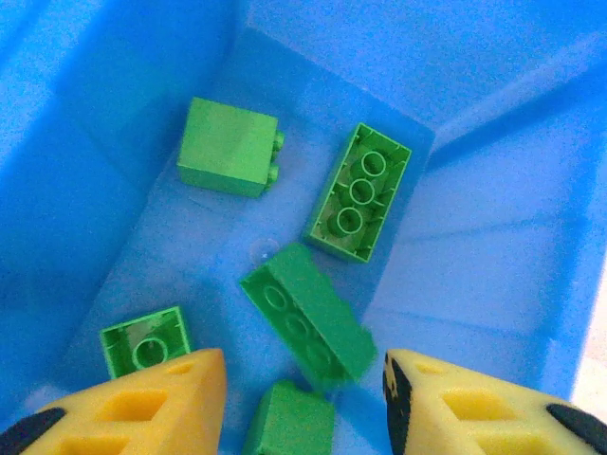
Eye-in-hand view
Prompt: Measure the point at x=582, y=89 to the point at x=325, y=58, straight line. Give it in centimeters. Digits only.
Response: 12.0

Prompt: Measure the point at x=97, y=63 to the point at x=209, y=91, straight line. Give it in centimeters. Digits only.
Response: 10.9

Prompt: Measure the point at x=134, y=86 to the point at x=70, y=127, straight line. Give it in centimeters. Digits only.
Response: 3.0

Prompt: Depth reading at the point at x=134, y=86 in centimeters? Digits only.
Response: 11.0

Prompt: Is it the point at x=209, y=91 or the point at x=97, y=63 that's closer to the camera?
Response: point at x=97, y=63

